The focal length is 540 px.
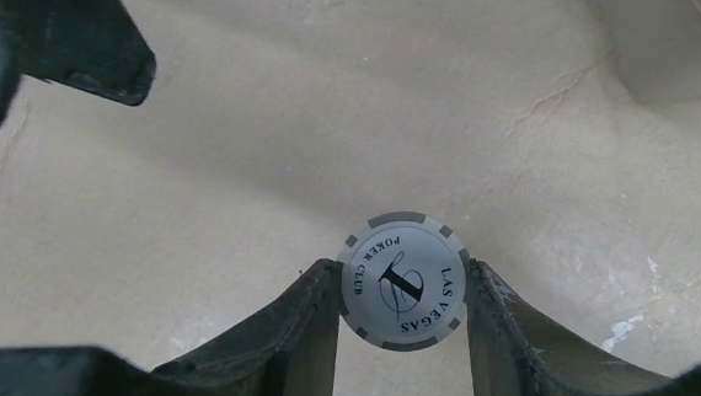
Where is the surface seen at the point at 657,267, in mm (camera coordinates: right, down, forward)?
(118, 27, 194)

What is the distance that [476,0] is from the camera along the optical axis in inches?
8.67

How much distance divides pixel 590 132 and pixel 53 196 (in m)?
0.240

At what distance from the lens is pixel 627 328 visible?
0.639 feet

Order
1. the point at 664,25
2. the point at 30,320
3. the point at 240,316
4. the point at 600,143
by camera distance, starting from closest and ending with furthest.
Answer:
the point at 664,25 → the point at 600,143 → the point at 240,316 → the point at 30,320

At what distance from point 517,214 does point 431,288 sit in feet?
0.255

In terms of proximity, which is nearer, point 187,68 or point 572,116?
point 572,116

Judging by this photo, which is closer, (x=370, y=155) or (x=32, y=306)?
(x=370, y=155)

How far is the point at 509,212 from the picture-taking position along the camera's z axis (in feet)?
0.688

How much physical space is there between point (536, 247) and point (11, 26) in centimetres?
18.5

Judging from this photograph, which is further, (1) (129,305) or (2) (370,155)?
(1) (129,305)

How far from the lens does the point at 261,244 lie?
234 mm

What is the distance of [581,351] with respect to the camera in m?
0.080

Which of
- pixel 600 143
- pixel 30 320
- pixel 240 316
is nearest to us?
pixel 600 143

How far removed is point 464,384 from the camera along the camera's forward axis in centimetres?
20.9

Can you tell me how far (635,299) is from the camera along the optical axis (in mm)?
195

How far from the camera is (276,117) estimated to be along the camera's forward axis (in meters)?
0.238

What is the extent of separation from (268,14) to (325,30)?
2.8cm

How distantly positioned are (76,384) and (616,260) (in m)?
0.203

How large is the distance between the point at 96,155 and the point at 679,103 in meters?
0.253

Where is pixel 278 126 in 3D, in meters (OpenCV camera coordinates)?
(-0.030, -0.031, 0.237)

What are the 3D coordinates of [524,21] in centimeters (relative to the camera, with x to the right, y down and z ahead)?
(7.3, -7.4, 21.4)

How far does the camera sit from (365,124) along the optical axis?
0.746ft
